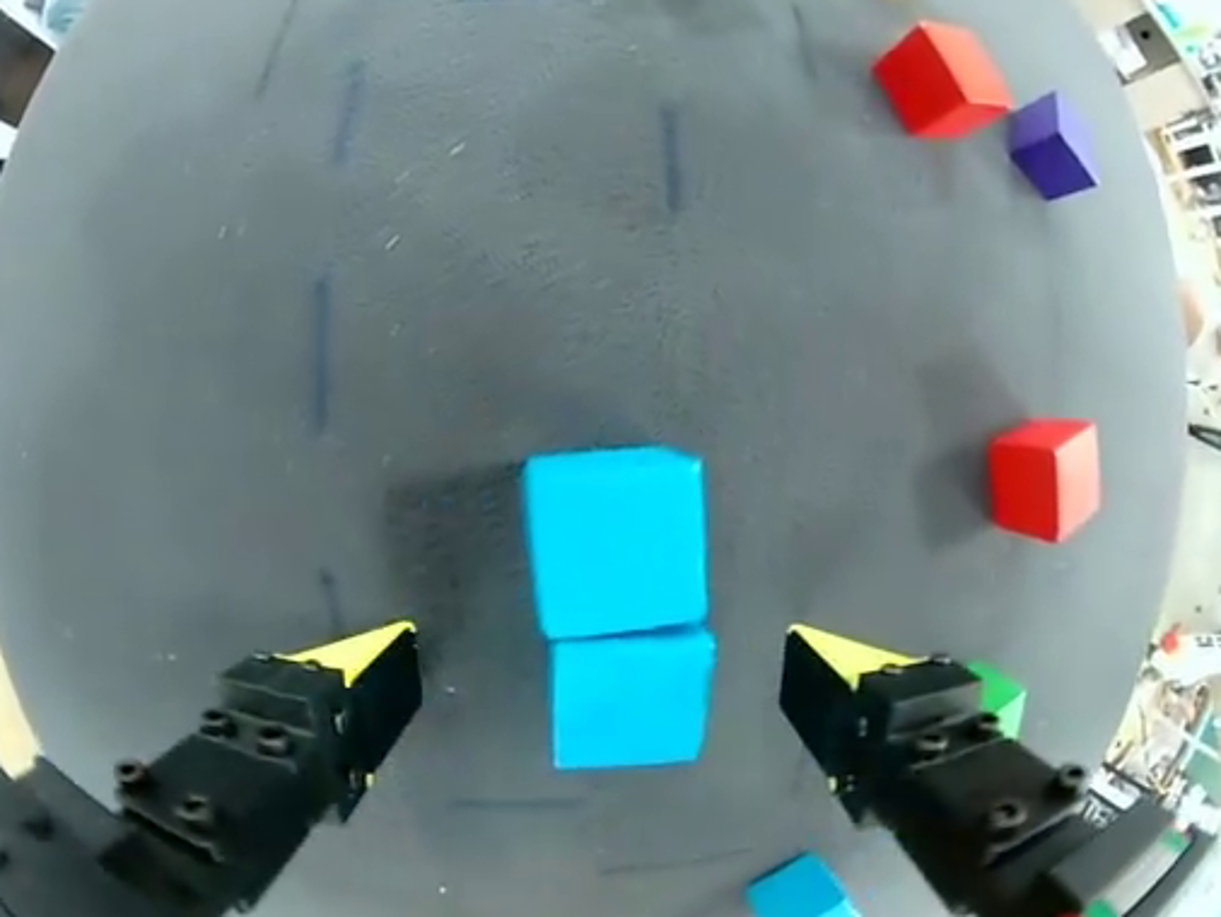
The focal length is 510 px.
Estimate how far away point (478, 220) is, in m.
0.106
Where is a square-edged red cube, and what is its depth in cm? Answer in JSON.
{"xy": [944, 85], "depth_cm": 9.2}
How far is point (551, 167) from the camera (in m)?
0.107
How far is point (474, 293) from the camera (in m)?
0.107
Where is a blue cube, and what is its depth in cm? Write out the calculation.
Position in the image: (611, 515)
Opposite edges: (530, 548), (706, 535)
Apparent size = sqrt((706 - 530)^2 + (548 - 535)^2) = 176 px
Physical size ≈ 3.0 cm
Depth = focal length * physical size / apparent size = 510 * 3.0 / 176 = 8.7 cm
